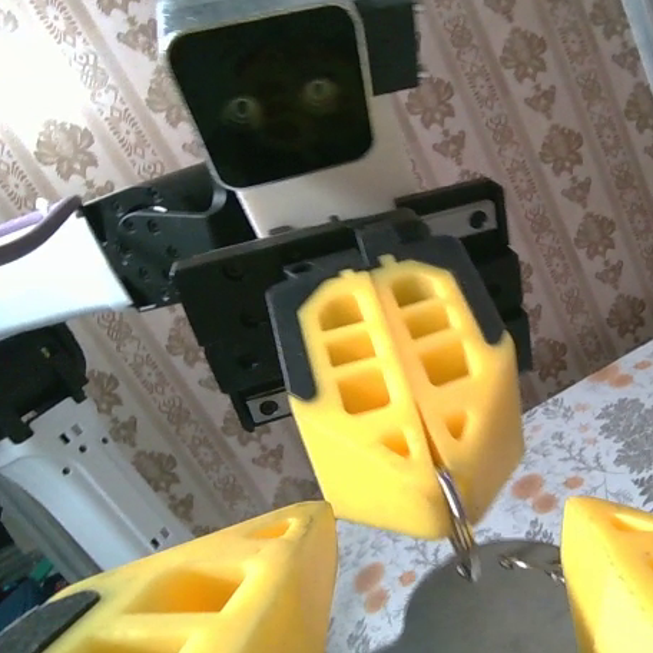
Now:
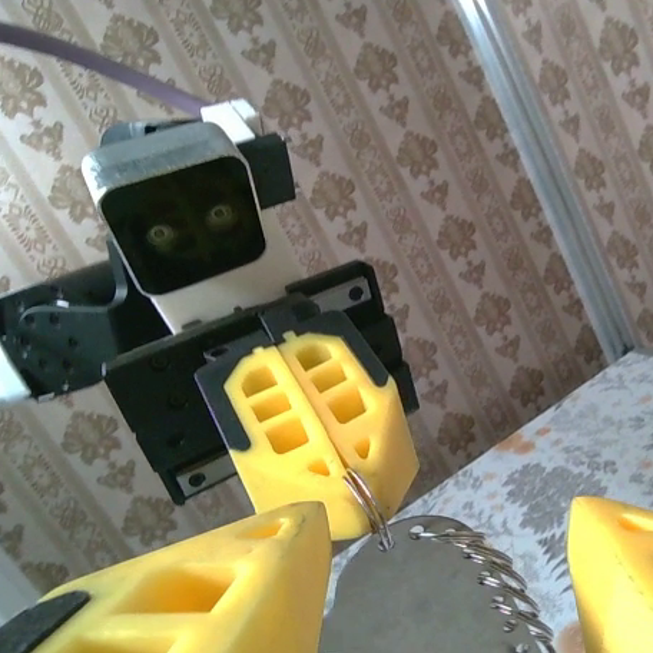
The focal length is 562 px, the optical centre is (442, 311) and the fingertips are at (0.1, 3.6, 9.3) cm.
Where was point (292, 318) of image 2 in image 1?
[395, 239]
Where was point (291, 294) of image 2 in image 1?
[399, 209]
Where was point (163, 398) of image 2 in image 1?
[237, 313]
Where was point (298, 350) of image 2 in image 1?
[395, 280]
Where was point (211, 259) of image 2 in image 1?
[309, 153]
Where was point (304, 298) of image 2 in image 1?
[414, 216]
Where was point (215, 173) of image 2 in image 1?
[316, 32]
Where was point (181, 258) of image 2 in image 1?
[274, 147]
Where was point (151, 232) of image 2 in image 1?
[232, 104]
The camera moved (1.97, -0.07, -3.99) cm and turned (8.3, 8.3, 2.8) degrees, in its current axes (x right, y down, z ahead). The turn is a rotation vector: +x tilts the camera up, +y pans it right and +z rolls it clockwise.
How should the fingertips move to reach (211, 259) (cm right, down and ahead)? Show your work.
Same point in image 1: (309, 153)
Lens distortion: small
With the camera's turn undone = (309, 153) rotated by (-8.3, -8.3, -2.8) degrees = (219, 242)
Parallax in y = 242 - 259 = -17 px
Pixels from centre = 242 - 311 = -69 px
Depth = (focal length * move down - pixels from centre * move ahead) / parallax = (562 * (-0.07) - (-69) * (-3.99)) / (-17) = (-39.34 - 275.31) / (-17) = -314.65 / (-17) = 18.5 cm
Right of the camera = (x - centre x) * depth / focal length = (211 - 442) * 18.5 / 562 = -7.6 cm
Down from the camera = (y - centre y) * depth / focal length = (259 - 311) * 18.5 / 562 = -1.7 cm
Offset = (right, down, depth) - fingertips = (-7.6, -1.7, 18.5) - (0.1, 3.6, 9.3) = (-7.7, -5.3, 9.2) cm
Between the fingers? no
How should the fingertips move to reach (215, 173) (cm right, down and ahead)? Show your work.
Same point in image 1: (316, 32)
Lens distortion: small
With the camera's turn undone = (316, 32) rotated by (-8.3, -8.3, -2.8) degrees = (226, 126)
Parallax in y = 126 - 173 = -47 px
Pixels from centre = 126 - 311 = -185 px
Depth = (focal length * move down - pixels from centre * move ahead) / parallax = (562 * (-0.07) - (-185) * (-3.99)) / (-47) = (-39.34 - 738.15) / (-47) = -777.49 / (-47) = 16.5 cm
Right of the camera = (x - centre x) * depth / focal length = (215 - 442) * 16.5 / 562 = -6.7 cm
Down from the camera = (y - centre y) * depth / focal length = (173 - 311) * 16.5 / 562 = -4.1 cm
Offset = (right, down, depth) - fingertips = (-6.7, -4.1, 16.5) - (0.1, 3.6, 9.3) = (-6.8, -7.7, 7.2) cm
Between the fingers? no
